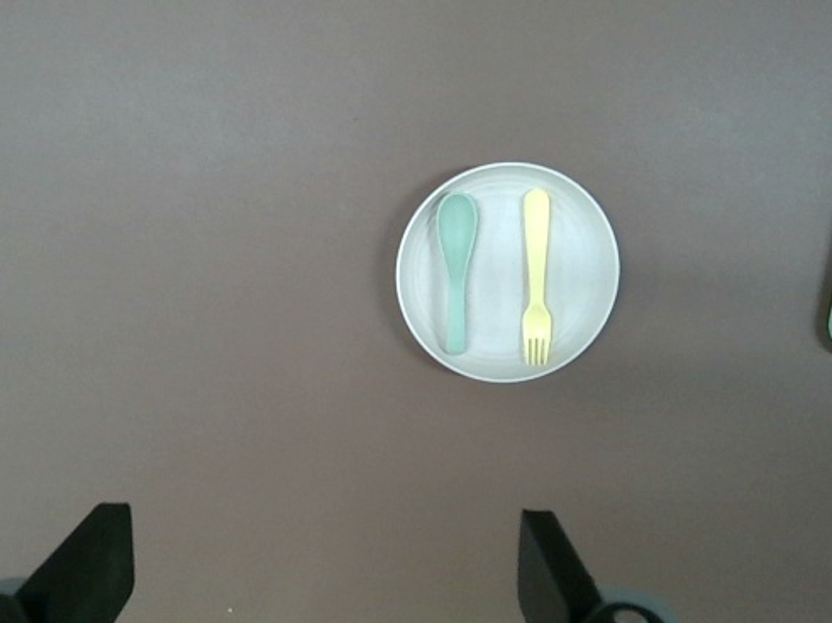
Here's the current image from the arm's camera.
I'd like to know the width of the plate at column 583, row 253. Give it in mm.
200 millimetres
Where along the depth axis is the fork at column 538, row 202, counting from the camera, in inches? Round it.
23 inches
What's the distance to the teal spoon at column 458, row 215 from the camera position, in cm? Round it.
59 centimetres
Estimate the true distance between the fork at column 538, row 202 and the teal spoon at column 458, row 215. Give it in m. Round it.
0.07 metres
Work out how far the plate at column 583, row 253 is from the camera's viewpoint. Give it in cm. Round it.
60 centimetres
